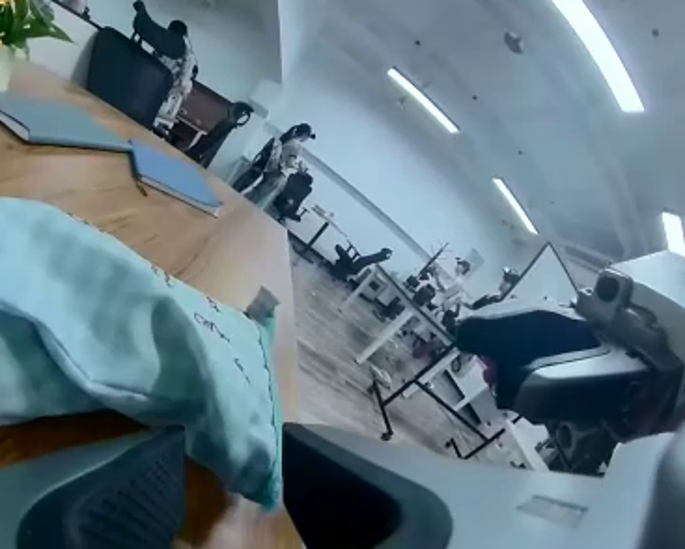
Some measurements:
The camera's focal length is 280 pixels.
Q: Say the depth of pixel [172, 56]. I need it in m.
A: around 0.94 meters
Q: Say the depth of pixel [344, 79]. I need it in m.
A: around 4.28 meters
Q: Say the depth of pixel [437, 434]. I need it in m.
A: around 2.79 meters
Q: Say the depth of the pouch located at [75, 327]. I need it in m.
A: around 0.06 meters
